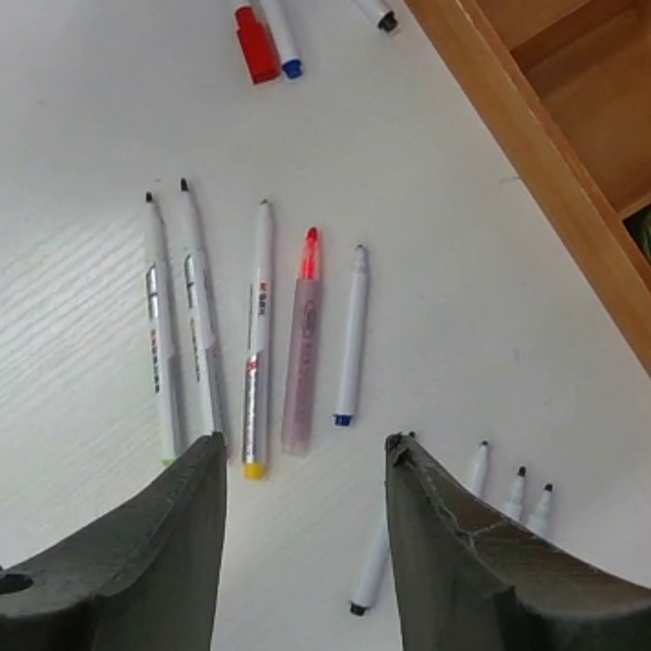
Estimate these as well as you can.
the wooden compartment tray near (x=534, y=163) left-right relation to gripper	right
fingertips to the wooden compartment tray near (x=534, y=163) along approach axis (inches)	7
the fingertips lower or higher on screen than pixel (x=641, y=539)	higher
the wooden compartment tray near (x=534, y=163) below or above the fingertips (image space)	above
